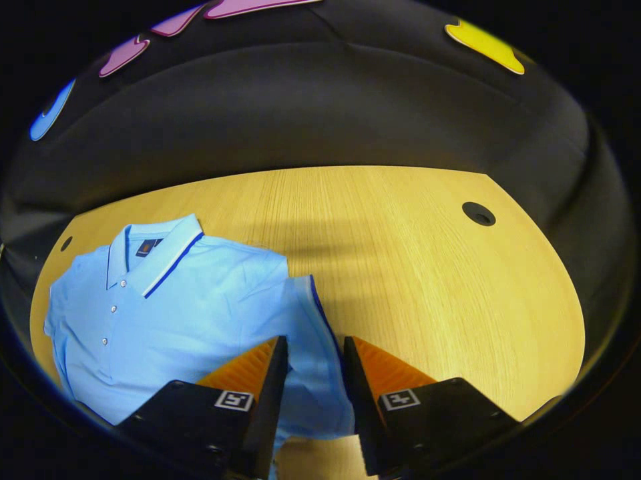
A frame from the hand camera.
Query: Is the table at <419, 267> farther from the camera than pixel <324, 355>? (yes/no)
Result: Yes
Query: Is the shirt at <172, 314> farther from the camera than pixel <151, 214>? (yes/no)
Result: No
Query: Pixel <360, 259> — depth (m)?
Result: About 0.193 m
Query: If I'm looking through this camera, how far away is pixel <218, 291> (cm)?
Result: About 17.4 cm
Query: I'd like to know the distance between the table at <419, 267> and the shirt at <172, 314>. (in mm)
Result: About 235 mm
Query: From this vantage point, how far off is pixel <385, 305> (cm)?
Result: About 15.7 cm
